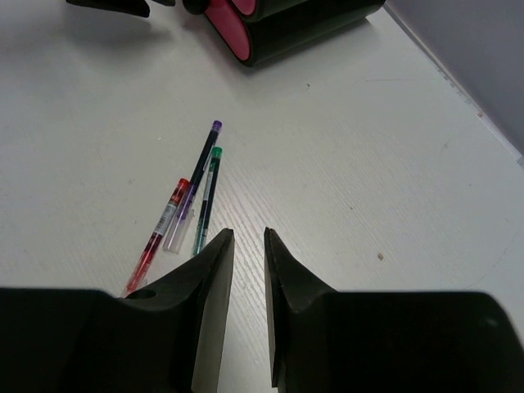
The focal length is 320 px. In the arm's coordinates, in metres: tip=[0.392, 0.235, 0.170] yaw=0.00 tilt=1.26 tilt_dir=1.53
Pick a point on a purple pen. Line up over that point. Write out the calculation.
Purple pen: pixel (178, 225)
Going straight down, the gripper lands at: (233, 280)
Offset right in the picture ≈ -0.053 m
Offset up in the picture ≈ 0.048 m
Picture right, in the arm's axes = (cos(yaw), sin(yaw)) = (cos(0.00), sin(0.00)) = (1.000, 0.000)
Picture up, in the arm's axes = (-sin(yaw), cos(yaw)) = (0.000, 1.000)
Move = offset right × picture right + offset up × picture up = -0.053 × (1.000, 0.000) + 0.048 × (0.000, 1.000) = (-0.053, 0.048) m
Goal = tip + move = (0.392, 0.235) + (-0.053, 0.048) = (0.339, 0.283) m
Distance to move = √((-0.053)² + 0.048²) = 0.072 m
Lined up already (within 0.02 m)? 0.072 ≥ 0.02, so no
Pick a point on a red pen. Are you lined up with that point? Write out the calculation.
Red pen: pixel (146, 258)
Going straight down, the gripper lands at: (233, 280)
Offset right in the picture ≈ -0.078 m
Offset up in the picture ≈ 0.016 m
Picture right, in the arm's axes = (cos(yaw), sin(yaw)) = (cos(0.00), sin(0.00)) = (1.000, 0.000)
Picture up, in the arm's axes = (-sin(yaw), cos(yaw)) = (0.000, 1.000)
Move = offset right × picture right + offset up × picture up = -0.078 × (1.000, 0.000) + 0.016 × (0.000, 1.000) = (-0.078, 0.016) m
Goal = tip + move = (0.392, 0.235) + (-0.078, 0.016) = (0.314, 0.251) m
Distance to move = √((-0.078)² + 0.016²) = 0.080 m
Lined up (within 0.02 m)? 0.080 ≥ 0.02, so no
